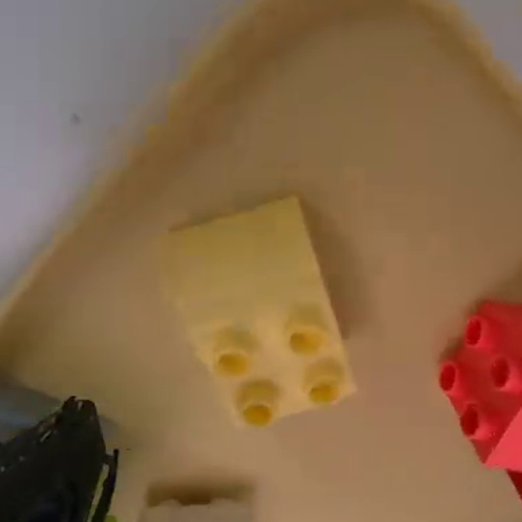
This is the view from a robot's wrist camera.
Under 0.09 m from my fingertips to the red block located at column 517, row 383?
yes
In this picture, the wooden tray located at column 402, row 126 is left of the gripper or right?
right
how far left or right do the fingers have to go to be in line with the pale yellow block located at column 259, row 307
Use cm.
left: 1.6 cm
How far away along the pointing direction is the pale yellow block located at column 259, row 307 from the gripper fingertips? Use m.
0.027 m
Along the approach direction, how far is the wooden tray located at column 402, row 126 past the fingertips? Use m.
0.050 m
